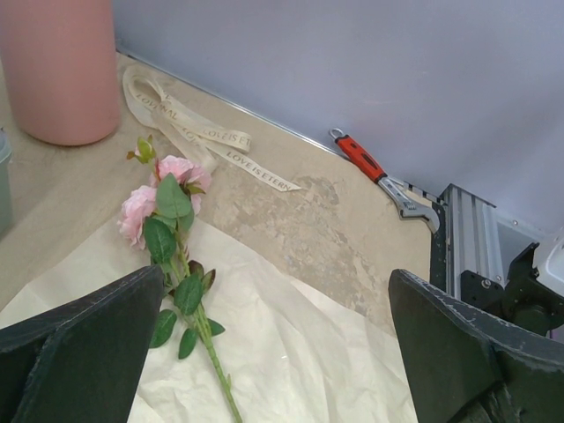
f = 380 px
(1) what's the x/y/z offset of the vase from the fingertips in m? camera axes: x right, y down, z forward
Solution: (-0.235, -0.206, 0.231)
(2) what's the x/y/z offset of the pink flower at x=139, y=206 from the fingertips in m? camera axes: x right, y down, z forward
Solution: (-0.156, -0.031, 0.252)
